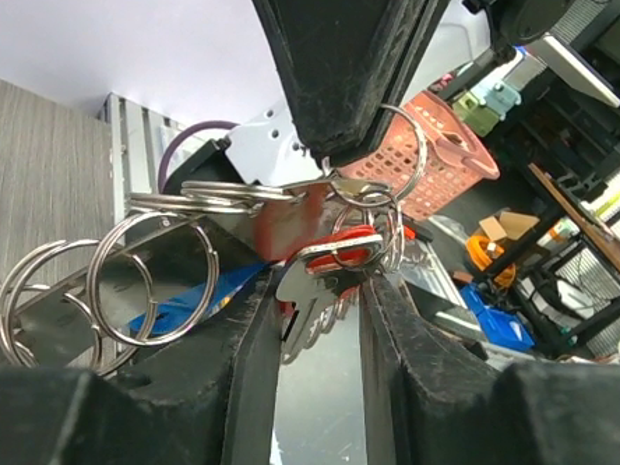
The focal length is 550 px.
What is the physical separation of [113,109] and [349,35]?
1.950 feet

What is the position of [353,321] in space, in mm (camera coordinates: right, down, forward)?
(51, 104, 640)

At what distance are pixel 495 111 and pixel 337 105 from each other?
16.949ft

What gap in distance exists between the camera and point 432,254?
3.173 feet

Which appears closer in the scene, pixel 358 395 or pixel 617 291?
pixel 358 395

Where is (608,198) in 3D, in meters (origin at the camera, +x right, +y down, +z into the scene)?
(1.931, -0.217, 3.467)

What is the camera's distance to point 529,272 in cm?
392.0

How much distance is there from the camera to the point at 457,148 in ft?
2.99

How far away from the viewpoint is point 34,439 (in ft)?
0.11

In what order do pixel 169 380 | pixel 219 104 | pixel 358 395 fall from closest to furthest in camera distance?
pixel 169 380, pixel 358 395, pixel 219 104

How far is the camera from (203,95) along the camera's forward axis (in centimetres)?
70.8

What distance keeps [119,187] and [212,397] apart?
0.52 m

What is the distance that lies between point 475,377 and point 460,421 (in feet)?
0.10

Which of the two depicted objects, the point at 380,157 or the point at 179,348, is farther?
the point at 380,157

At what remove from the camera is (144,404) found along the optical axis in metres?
0.04

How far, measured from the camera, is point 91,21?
600 mm

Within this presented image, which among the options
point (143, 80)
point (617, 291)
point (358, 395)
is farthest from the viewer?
point (617, 291)

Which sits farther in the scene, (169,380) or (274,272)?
(274,272)

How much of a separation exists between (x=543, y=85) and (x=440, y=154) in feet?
14.34

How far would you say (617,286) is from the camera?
3.50 m

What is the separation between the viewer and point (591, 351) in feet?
11.18

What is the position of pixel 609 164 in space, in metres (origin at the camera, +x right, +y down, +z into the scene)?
(2.113, -0.483, 3.766)

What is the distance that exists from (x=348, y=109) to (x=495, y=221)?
13.484ft
